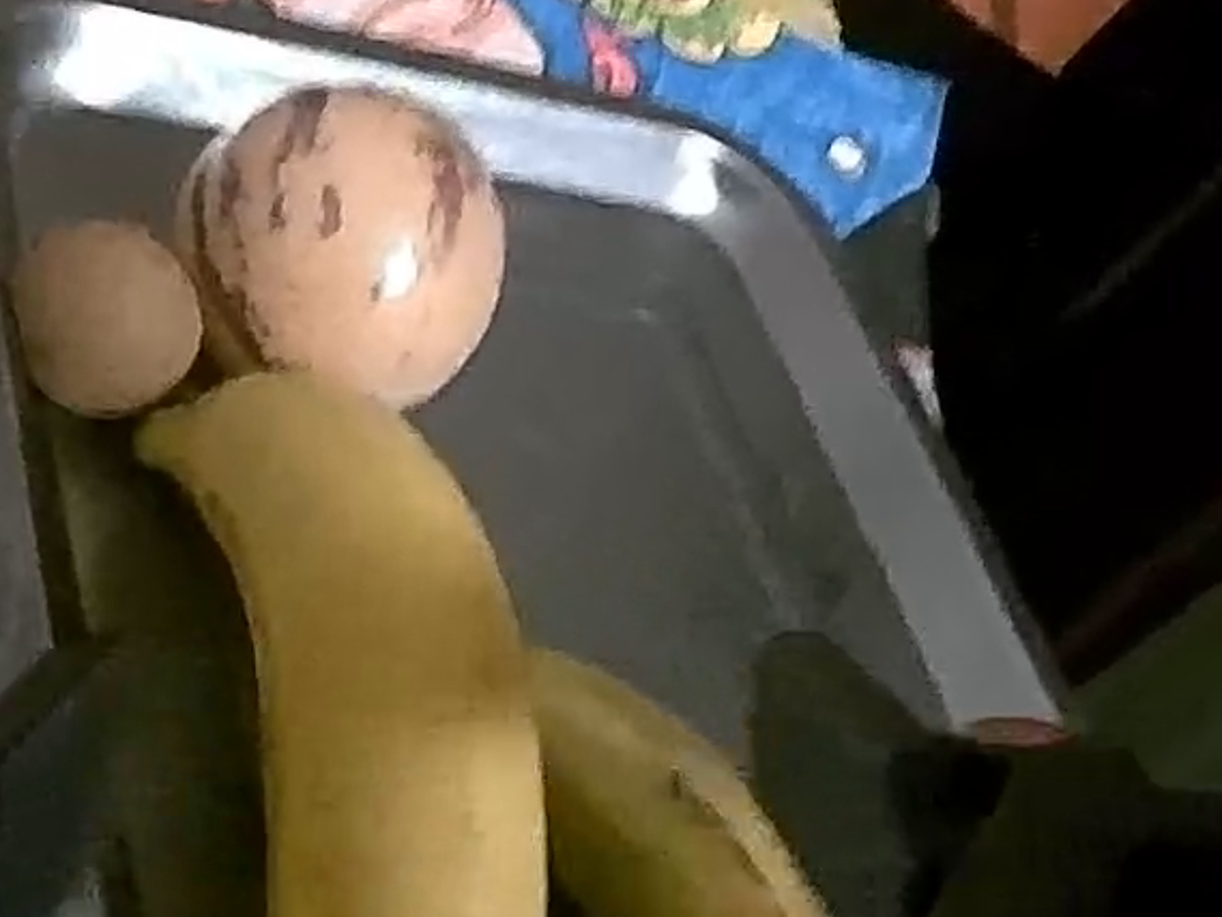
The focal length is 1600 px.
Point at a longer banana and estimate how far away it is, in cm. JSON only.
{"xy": [385, 724], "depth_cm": 17.6}
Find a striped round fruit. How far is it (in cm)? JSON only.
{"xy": [338, 248], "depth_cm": 22.3}
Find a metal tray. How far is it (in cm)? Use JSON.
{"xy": [767, 426], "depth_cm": 31.7}
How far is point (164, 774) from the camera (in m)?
0.197
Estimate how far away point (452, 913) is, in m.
0.164
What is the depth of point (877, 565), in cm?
30.4
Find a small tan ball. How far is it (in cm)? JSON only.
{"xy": [106, 314], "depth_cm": 22.1}
